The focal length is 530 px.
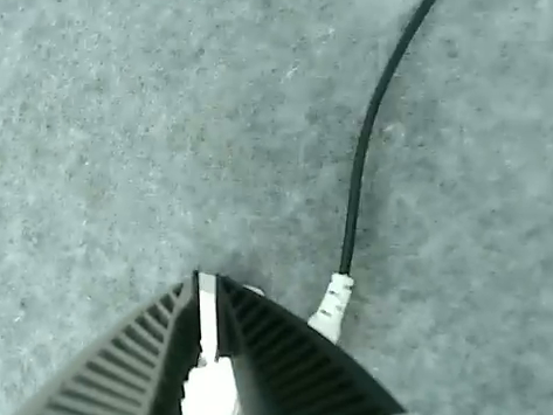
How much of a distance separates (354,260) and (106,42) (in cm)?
12.9

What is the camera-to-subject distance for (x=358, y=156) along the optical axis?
181 mm

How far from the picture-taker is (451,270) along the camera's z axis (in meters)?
0.176

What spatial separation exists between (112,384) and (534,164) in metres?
0.139

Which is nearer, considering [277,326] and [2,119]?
[277,326]

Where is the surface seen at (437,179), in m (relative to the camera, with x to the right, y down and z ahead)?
(0.053, -0.009, 0.175)

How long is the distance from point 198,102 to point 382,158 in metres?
0.072

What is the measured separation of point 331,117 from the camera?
0.601 feet

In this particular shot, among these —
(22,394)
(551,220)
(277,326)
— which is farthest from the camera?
(22,394)

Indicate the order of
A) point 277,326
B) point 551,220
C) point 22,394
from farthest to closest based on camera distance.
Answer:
point 22,394 > point 551,220 > point 277,326

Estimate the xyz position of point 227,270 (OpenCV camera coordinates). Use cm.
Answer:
(-1.9, 2.4, 19.8)

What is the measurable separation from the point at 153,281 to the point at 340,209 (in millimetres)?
80

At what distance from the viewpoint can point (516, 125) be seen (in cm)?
16.8

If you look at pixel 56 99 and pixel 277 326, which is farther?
pixel 56 99

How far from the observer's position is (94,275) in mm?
216

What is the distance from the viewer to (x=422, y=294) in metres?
0.179

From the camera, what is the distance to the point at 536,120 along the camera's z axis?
16.6 centimetres

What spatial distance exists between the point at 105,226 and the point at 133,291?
29 mm

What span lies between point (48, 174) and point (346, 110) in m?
0.127

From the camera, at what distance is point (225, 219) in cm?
19.8

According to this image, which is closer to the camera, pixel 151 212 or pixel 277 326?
pixel 277 326

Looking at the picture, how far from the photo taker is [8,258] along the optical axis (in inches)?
8.97

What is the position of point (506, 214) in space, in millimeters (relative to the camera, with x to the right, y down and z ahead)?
(73, 2, 170)
